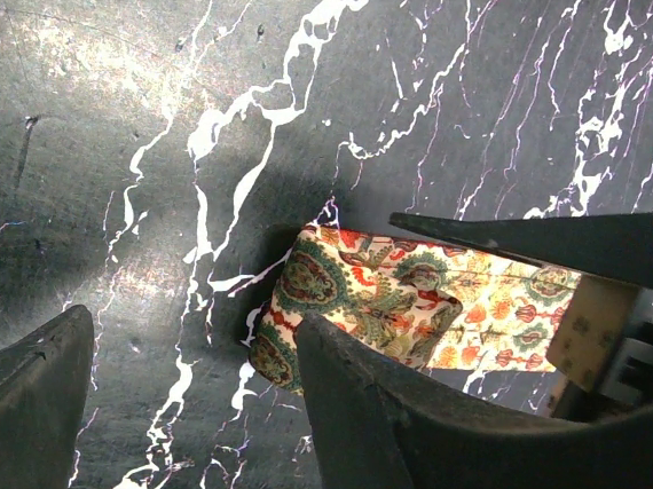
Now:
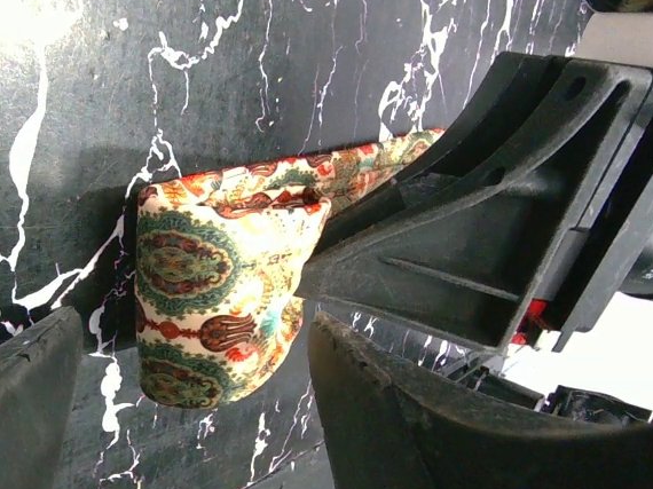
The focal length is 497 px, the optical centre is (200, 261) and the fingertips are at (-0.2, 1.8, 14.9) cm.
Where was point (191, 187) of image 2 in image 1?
[345, 238]
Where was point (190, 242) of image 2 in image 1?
[315, 266]
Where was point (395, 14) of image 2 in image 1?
[547, 154]
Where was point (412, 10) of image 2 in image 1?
[565, 154]
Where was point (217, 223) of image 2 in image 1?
[337, 262]
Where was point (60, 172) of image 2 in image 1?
[261, 206]
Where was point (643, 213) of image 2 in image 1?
out of view
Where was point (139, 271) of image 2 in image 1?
[280, 277]
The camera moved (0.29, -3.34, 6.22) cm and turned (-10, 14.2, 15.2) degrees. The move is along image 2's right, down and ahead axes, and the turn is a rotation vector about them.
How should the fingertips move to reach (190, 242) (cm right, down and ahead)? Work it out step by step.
In image 1: (315, 266)
Lens distortion: small
With the camera's turn undone = (315, 266) rotated by (10, -14.2, -15.2) degrees = (178, 166)
Parallax in y = 166 - 242 = -76 px
Pixels from centre = 166 - 261 = -95 px
Depth = (focal length * move down - pixels from centre * move ahead) / parallax = (497 * (-3.34) - (-95) * 6.22) / (-76) = (-1659.98 - (-590.9)) / (-76) = -1069.08 / (-76) = 14.1 cm
Right of the camera = (x - centre x) * depth / focal length = (190 - 200) * 14.1 / 497 = -0.3 cm
Down from the camera = (y - centre y) * depth / focal length = (242 - 261) * 14.1 / 497 = -0.5 cm
From the fingertips = (right, down, depth) - fingertips = (-0.3, -0.5, 14.1) - (-0.2, 1.8, 14.9) = (-0.1, -2.3, -0.8) cm
Between the fingers? no
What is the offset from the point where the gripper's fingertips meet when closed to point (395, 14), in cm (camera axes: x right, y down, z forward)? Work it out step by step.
In image 1: (547, 154)
Lens distortion: small
With the camera's turn undone = (547, 154) rotated by (10, -14.2, -15.2) degrees = (358, 10)
Parallax in x = 358 - 395 = -37 px
Pixels from centre = 358 - 200 = 158 px
Depth = (focal length * move right - pixels from centre * move ahead) / parallax = (497 * 0.29 - 158 * 6.22) / (-37) = (144.13 - 982.76) / (-37) = -838.63 / (-37) = 22.7 cm
Right of the camera ≈ 9.0 cm
Down from the camera ≈ -11.4 cm
From the fingertips = (right, down, depth) - fingertips = (9.0, -11.4, 22.7) - (-0.2, 1.8, 14.9) = (9.2, -13.2, 7.8) cm
Between the fingers? no
